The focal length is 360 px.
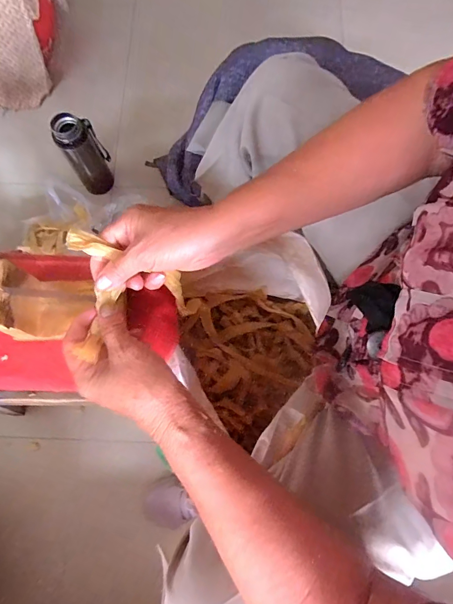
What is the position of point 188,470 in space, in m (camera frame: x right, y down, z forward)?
(-0.028, 0.127, 0.274)

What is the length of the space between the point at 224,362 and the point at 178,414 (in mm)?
358

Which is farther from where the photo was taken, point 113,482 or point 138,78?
point 138,78

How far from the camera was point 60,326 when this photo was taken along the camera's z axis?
1.206 ft

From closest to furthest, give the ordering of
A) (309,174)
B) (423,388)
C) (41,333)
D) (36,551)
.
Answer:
(423,388) < (309,174) < (41,333) < (36,551)

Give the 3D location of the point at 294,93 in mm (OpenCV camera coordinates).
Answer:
(80, -244, 425)

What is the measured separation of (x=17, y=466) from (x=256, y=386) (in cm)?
51.6

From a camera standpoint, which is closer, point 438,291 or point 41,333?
point 438,291

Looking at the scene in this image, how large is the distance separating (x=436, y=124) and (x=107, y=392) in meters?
0.319

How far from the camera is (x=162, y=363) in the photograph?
0.301 metres

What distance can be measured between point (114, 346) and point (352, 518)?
0.265 meters

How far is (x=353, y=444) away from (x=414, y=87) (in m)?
0.329

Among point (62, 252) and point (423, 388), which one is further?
point (62, 252)

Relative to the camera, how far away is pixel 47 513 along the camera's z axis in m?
0.756

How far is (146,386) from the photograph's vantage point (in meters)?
0.280

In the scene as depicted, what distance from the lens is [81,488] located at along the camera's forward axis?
2.577 ft

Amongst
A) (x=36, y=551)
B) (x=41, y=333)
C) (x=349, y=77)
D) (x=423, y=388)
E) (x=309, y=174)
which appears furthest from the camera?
(x=36, y=551)

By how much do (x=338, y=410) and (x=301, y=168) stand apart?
258mm

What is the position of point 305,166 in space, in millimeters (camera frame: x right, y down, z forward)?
(64, -111, 297)

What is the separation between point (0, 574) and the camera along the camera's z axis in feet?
2.268

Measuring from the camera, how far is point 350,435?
1.263 feet

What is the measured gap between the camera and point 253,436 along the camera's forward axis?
2.216 feet

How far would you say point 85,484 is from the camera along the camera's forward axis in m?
0.788
